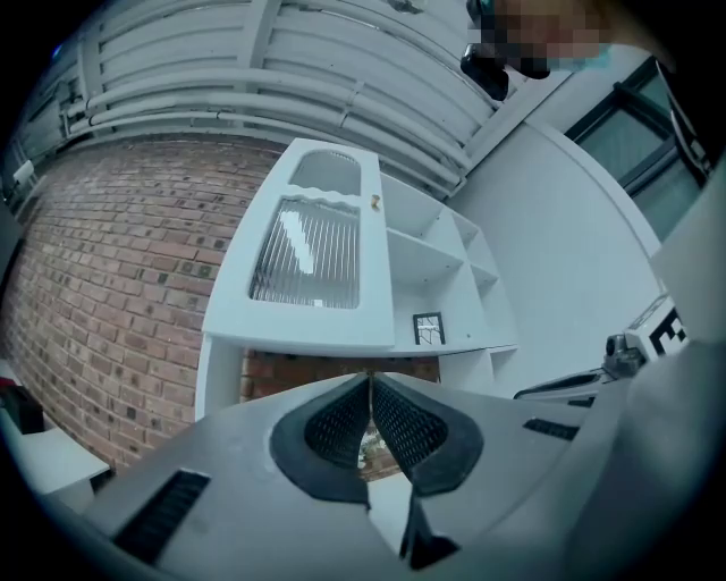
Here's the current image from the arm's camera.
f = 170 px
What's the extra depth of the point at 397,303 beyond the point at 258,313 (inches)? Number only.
17.7
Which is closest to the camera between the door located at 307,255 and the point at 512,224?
door located at 307,255
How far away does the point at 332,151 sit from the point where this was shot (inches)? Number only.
18.1
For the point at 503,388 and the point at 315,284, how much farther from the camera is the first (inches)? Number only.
10.8
